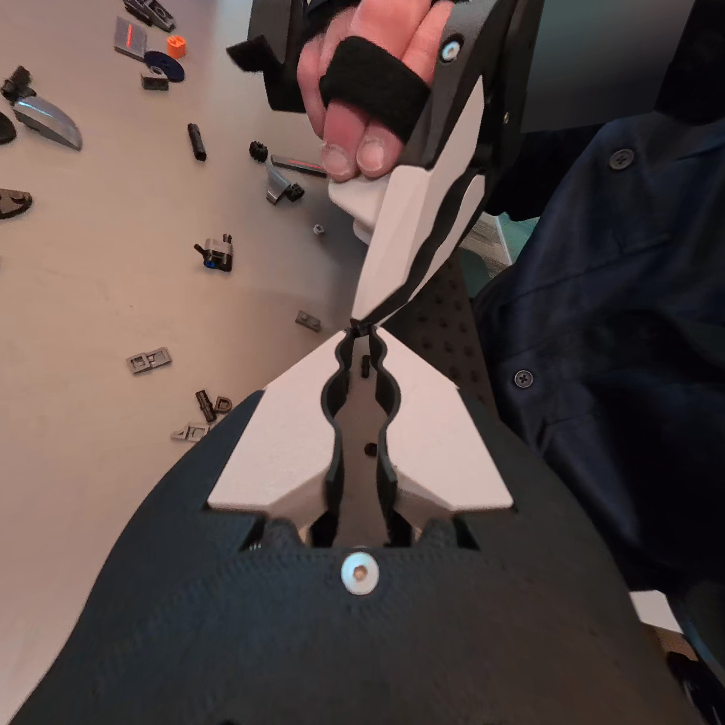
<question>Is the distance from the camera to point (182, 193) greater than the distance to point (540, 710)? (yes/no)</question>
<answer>yes</answer>
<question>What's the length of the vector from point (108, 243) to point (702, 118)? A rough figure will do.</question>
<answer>around 27 centimeters</answer>
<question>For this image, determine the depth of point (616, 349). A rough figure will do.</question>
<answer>around 22 centimeters</answer>
